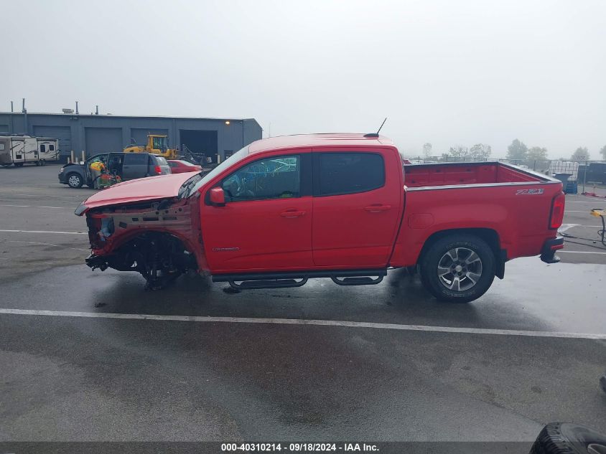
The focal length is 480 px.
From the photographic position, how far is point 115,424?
11.3 feet

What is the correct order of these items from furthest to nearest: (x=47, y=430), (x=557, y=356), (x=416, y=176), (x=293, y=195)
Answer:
(x=416, y=176) → (x=293, y=195) → (x=557, y=356) → (x=47, y=430)

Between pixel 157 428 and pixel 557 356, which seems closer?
pixel 157 428

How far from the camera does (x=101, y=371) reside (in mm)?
4205

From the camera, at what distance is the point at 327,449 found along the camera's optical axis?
10.5ft

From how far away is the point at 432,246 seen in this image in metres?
5.84

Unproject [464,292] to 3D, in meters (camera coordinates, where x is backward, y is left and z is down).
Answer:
(-5.92, -1.99, 0.81)

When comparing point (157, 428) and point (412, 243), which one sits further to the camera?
point (412, 243)

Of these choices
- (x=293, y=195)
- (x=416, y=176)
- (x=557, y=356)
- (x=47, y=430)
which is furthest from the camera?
(x=416, y=176)

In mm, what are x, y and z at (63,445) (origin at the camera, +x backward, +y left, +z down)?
(-3202, 1597, 1456)

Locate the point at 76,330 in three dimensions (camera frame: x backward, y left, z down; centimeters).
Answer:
(-509, 240, 110)

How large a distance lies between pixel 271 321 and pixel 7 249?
5844 millimetres

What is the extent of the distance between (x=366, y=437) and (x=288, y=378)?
998 mm

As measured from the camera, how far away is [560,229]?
11.8 meters

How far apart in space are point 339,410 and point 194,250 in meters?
2.79

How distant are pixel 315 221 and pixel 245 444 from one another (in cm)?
279

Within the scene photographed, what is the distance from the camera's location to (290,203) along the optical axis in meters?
5.47

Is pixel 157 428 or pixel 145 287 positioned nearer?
pixel 157 428

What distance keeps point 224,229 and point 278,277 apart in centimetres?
86

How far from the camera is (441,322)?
546 centimetres

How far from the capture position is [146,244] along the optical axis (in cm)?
604

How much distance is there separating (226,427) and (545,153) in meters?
46.1

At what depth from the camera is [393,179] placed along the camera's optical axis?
5566 millimetres
